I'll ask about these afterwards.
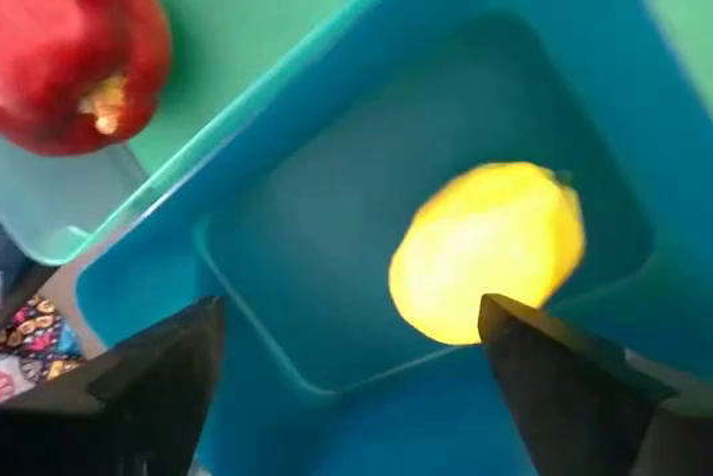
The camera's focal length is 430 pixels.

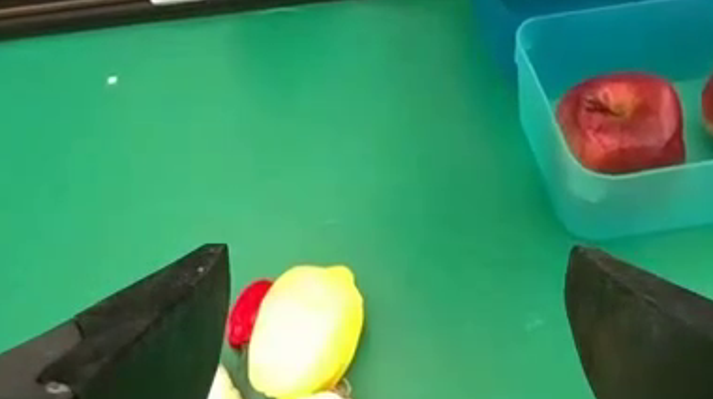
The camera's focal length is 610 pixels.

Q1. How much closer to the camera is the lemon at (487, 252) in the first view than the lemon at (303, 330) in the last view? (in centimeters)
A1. 15.5cm

